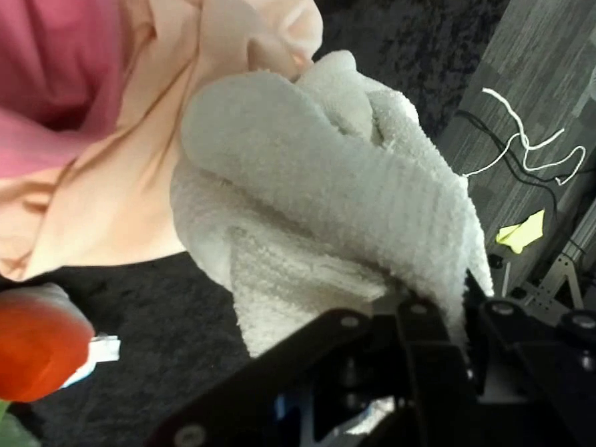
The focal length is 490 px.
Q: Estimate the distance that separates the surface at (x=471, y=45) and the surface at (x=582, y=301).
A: roughly 274.7 centimeters
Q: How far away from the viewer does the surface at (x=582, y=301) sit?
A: roughly 270.0 centimeters
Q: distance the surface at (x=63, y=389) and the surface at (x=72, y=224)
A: roughly 20.4 centimeters
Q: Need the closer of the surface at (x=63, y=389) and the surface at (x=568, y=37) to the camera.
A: the surface at (x=63, y=389)
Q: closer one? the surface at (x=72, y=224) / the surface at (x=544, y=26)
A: the surface at (x=72, y=224)
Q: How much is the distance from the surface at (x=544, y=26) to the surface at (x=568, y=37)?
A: roughly 16.9 centimeters
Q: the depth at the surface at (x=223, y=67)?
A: roughly 26.5 centimeters
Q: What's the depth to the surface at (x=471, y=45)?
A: roughly 46.9 centimeters
